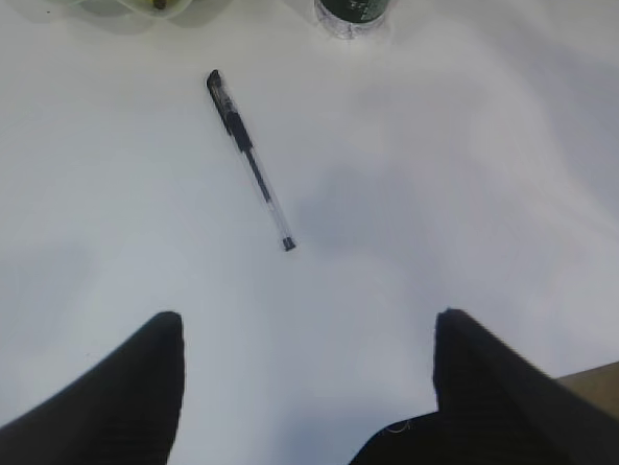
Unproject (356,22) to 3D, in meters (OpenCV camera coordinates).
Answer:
(0.037, -0.164, 0.398)

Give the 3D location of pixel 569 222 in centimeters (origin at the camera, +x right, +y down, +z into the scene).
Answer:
(20.9, -0.9, 42.0)

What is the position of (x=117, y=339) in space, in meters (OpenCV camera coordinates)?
(-0.128, 0.071, 0.345)

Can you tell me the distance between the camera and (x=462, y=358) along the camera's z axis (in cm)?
10.3

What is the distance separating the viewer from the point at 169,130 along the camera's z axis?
1.251 feet

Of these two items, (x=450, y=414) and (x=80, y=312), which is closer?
(x=450, y=414)

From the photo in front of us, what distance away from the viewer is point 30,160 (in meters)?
0.360

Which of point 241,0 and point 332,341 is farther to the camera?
point 241,0

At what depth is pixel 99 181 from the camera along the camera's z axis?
364 mm

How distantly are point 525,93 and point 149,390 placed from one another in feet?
1.409

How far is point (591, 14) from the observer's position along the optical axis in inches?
18.48

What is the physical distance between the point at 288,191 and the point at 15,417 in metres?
0.231

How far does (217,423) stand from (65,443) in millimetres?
292

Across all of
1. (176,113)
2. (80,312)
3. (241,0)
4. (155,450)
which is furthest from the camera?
(241,0)

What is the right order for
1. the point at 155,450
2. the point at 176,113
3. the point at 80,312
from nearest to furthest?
the point at 155,450
the point at 80,312
the point at 176,113

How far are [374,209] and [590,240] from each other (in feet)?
0.585

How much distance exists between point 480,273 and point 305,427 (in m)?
0.173

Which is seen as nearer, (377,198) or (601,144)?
(377,198)

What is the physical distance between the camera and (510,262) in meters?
0.404

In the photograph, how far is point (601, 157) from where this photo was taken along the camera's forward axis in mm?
437

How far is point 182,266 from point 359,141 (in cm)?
16.7

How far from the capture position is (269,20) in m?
0.415

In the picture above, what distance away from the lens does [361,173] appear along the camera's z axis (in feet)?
1.310
